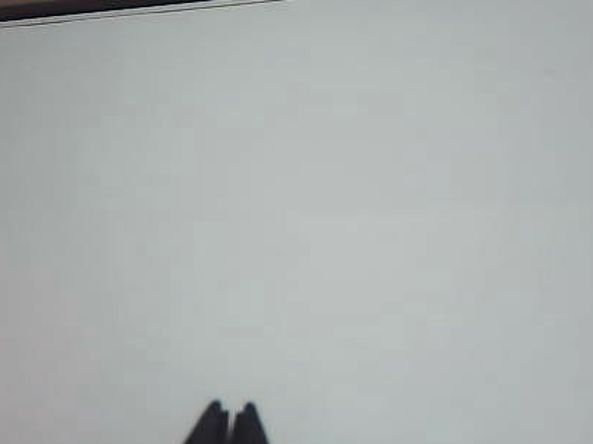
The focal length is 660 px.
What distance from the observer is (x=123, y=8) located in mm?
672

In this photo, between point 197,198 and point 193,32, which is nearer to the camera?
point 197,198

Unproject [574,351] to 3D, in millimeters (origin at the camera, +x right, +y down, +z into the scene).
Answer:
(107, 50, 261)

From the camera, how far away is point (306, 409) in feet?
0.848

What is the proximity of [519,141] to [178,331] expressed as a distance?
0.216 m

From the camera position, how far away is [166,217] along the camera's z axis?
371mm

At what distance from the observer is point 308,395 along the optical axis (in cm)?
26.4

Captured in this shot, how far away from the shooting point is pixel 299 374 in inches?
10.71

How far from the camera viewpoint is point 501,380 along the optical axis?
256 mm

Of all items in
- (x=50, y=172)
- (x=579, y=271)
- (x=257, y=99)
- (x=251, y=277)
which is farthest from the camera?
(x=257, y=99)

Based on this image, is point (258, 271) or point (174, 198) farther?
point (174, 198)

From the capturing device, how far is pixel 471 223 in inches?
12.87

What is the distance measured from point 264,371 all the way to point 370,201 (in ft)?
0.387

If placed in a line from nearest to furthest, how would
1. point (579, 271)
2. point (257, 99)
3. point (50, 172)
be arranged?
point (579, 271) < point (50, 172) < point (257, 99)

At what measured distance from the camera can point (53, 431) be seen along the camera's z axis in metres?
0.269

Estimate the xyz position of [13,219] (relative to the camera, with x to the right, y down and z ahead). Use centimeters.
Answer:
(-16.7, -0.2, 39.3)

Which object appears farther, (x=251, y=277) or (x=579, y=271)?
(x=251, y=277)

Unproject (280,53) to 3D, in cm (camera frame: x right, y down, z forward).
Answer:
(-1.3, -13.5, 52.1)

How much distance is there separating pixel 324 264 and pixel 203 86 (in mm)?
231

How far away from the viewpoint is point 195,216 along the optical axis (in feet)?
1.206

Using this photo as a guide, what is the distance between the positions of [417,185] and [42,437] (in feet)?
0.705

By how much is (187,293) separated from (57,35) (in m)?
0.420

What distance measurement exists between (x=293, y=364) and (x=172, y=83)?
29.9cm
